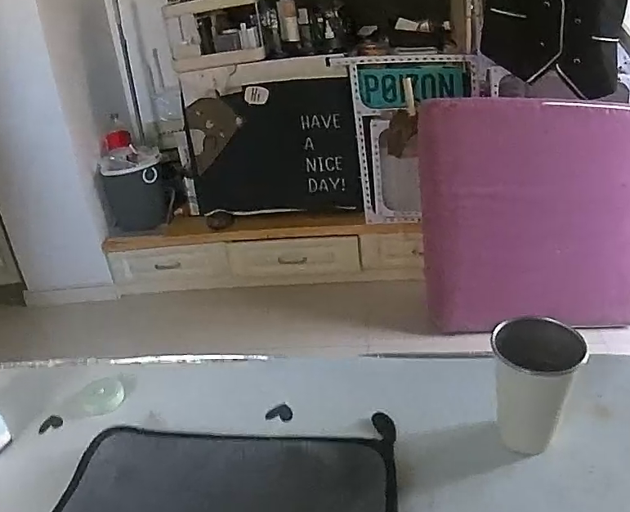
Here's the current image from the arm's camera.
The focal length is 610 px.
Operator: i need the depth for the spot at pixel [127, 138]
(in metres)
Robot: 2.327 metres
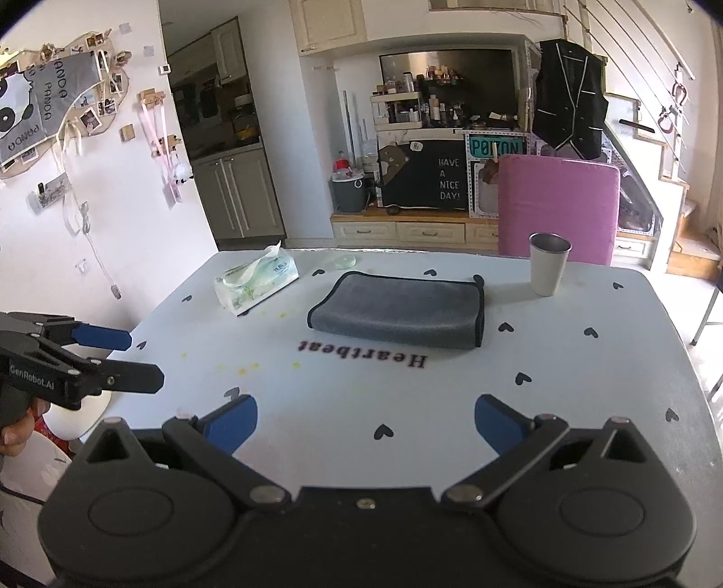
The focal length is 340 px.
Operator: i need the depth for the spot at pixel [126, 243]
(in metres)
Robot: 1.006 metres
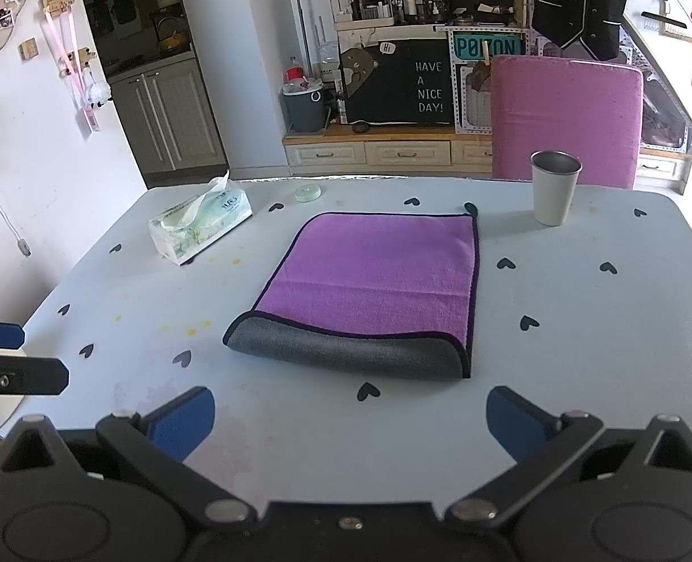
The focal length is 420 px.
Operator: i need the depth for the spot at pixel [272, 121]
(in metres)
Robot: 2.354 metres
